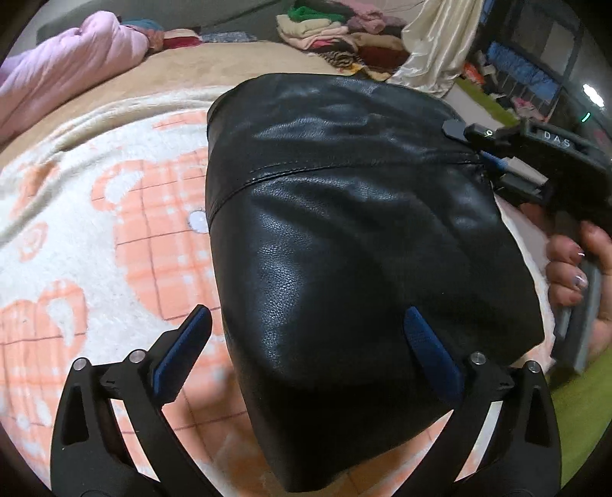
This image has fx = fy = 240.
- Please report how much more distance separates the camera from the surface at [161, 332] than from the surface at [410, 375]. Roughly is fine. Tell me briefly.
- Estimated 52 mm.
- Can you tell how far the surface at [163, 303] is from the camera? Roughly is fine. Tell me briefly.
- About 152 mm.
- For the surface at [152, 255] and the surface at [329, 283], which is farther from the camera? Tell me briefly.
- The surface at [152, 255], by depth.
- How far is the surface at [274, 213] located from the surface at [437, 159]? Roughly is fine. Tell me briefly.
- About 119 mm apart.
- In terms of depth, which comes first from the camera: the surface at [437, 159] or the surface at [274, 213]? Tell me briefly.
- The surface at [274, 213], it seems.
